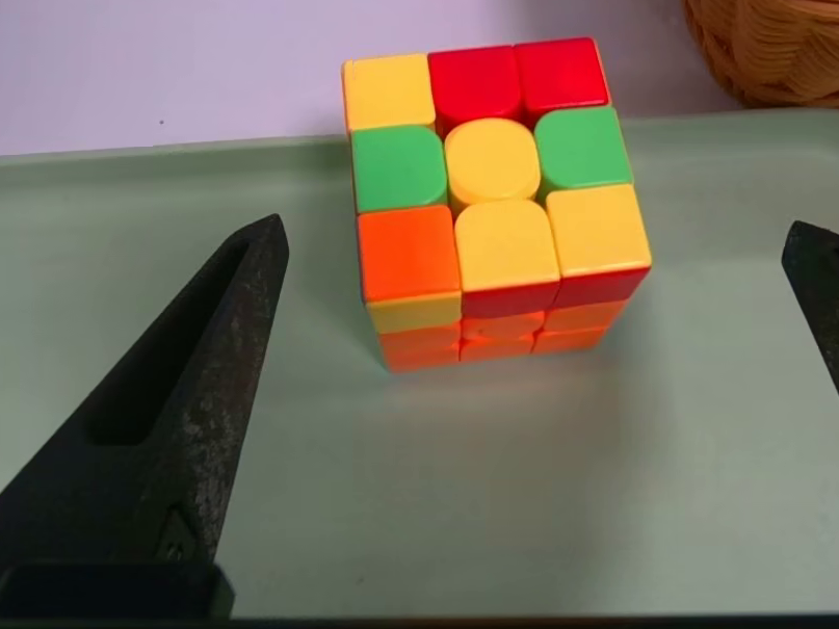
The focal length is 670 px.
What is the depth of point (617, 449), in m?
0.168
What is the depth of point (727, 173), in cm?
20.2
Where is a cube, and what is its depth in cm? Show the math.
Pixel: (497, 192)
Edge pixels: (447, 165), (538, 155)
Size in the image = √((538 - 447)² + (165 - 155)²) = 92 px
Actual size ≈ 1.9 cm
Distance = focal length · actual size / size in the image = 670 · 1.9 / 92 = 13.8 cm
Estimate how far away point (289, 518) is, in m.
0.160
